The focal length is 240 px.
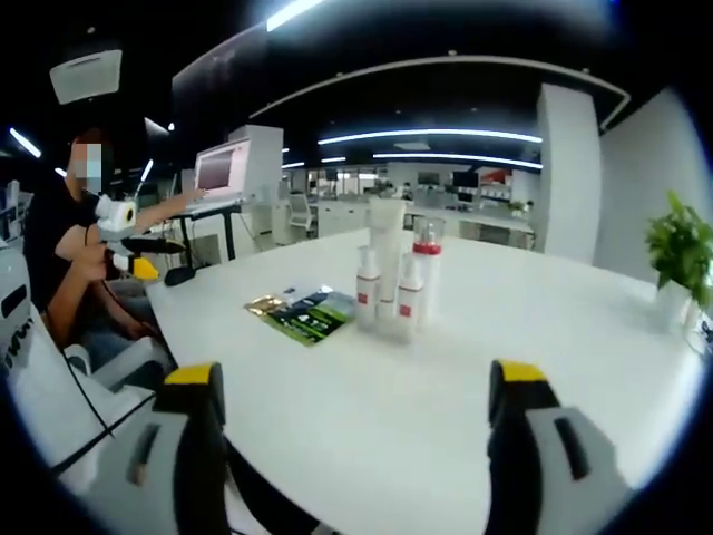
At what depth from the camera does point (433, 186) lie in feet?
16.892

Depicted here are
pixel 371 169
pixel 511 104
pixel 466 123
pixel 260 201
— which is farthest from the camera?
pixel 371 169

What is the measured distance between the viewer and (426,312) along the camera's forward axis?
33.0 centimetres

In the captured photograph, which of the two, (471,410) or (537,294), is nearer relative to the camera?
(471,410)

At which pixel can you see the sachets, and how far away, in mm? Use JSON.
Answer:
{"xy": [302, 313], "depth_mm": 389}

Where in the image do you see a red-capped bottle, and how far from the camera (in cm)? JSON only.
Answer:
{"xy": [426, 271], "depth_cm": 30.8}

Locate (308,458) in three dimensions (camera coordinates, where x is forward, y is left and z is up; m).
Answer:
(0.150, 0.042, -0.168)

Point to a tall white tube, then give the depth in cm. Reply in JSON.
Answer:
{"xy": [387, 247], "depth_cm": 33.7}

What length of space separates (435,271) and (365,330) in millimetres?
136

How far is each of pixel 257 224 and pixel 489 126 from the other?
198.82 inches

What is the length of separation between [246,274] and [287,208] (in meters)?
3.527

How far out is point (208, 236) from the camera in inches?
72.32

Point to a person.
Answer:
[67, 256]

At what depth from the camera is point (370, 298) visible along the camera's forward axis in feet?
1.065

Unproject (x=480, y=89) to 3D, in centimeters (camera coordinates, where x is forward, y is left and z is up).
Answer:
(223.6, -174.9, 246.4)

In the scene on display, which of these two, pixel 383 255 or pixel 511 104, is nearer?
pixel 383 255

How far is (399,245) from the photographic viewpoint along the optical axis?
0.336m

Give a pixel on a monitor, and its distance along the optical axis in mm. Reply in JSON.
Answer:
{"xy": [221, 171], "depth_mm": 768}

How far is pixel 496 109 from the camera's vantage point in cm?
262.1

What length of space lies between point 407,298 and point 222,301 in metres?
0.356

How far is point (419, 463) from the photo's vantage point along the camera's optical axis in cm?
14.5

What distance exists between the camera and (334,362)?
0.927ft
